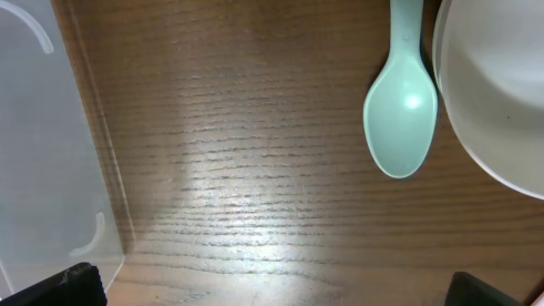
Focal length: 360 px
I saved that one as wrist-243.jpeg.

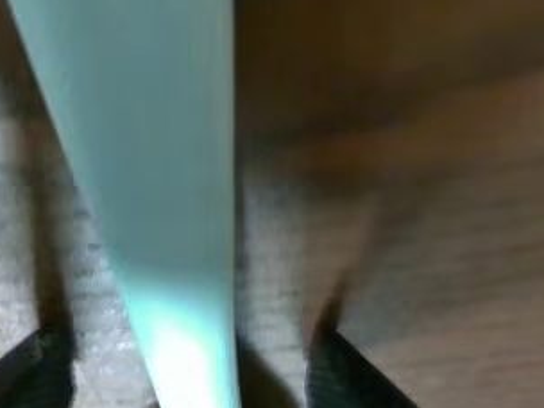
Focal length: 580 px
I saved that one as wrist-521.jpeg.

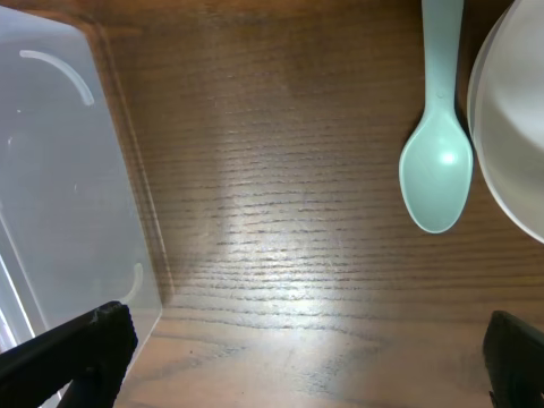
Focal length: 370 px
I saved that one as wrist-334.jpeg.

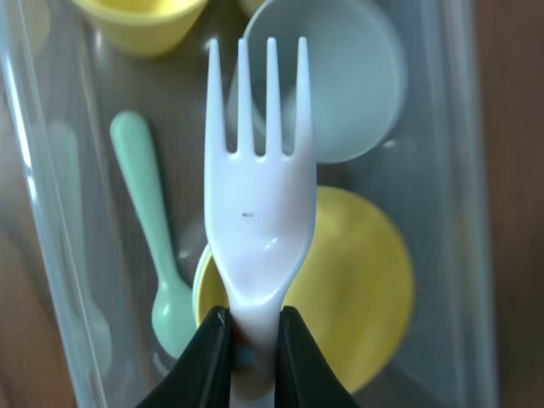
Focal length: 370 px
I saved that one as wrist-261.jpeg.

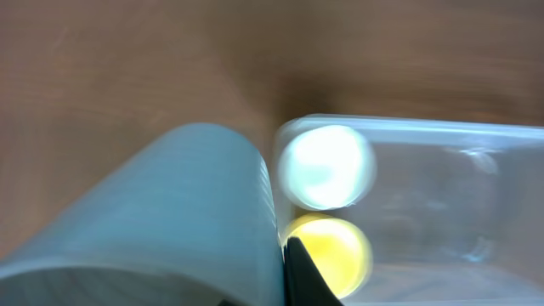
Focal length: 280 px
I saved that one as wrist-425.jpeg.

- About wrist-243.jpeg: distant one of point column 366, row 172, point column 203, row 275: Point column 203, row 275
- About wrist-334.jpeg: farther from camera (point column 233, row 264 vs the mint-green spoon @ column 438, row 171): Point column 233, row 264
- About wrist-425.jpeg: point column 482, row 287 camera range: 36.9 centimetres
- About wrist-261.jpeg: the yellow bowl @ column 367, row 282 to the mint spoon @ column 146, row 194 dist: 13.9 centimetres
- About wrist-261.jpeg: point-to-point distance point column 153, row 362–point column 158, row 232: 8.8 centimetres
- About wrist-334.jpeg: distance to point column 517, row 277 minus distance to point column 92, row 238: -3.5 centimetres
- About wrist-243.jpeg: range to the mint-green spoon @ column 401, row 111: 16.5 centimetres
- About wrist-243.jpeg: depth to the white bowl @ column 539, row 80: 16.4 centimetres
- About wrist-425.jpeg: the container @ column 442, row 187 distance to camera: 36.3 centimetres
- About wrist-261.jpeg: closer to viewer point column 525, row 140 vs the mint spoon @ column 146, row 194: The mint spoon @ column 146, row 194
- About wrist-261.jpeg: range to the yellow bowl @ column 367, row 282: 20.1 centimetres
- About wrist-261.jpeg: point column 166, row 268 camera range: 22.1 centimetres
